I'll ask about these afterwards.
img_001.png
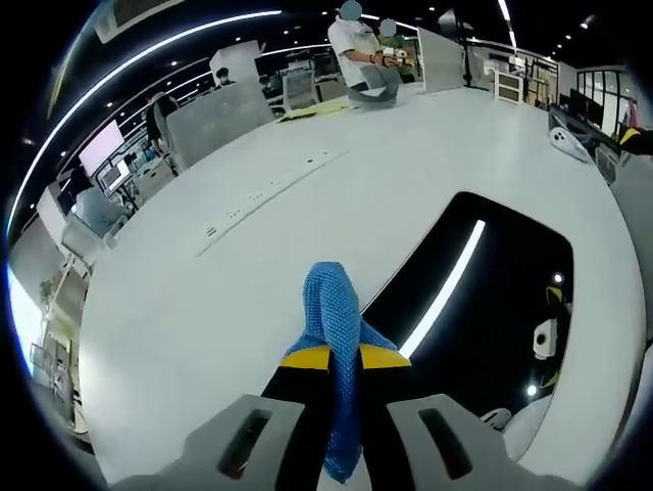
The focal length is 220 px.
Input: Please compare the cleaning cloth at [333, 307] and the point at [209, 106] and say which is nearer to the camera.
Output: Of the two, the cleaning cloth at [333, 307] and the point at [209, 106], the one nearest the camera is the cleaning cloth at [333, 307].
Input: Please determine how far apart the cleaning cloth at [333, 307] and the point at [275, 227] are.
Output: Measured in 3D, the distance from the cleaning cloth at [333, 307] to the point at [275, 227] is 15.4 cm.
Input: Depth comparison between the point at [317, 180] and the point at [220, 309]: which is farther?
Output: As for the point at [317, 180] and the point at [220, 309], the farther away is the point at [317, 180].
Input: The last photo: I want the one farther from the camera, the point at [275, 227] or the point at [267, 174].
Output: Between the point at [275, 227] and the point at [267, 174], the one lying at greater depth is the point at [267, 174].
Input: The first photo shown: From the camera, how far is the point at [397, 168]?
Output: The camera is separated from the point at [397, 168] by 27.9 cm.
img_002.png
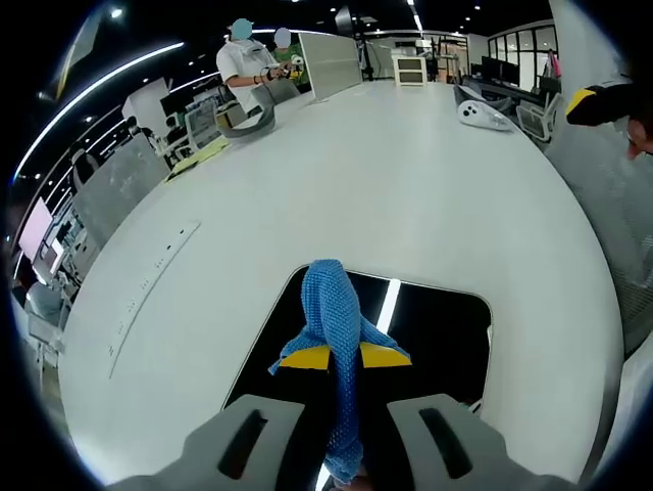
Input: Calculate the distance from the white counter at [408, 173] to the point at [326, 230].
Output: A straight line from the white counter at [408, 173] to the point at [326, 230] would be 13.7 cm long.
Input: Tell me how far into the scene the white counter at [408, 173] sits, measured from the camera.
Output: The distance between the lens and the white counter at [408, 173] is 25.8 cm.
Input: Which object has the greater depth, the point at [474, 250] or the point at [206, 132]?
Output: Of the point at [474, 250] and the point at [206, 132], the one farther from the camera is the point at [206, 132].
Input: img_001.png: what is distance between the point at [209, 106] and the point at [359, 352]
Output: Measured point to point, the point at [209, 106] and the point at [359, 352] are 101.4 cm apart.
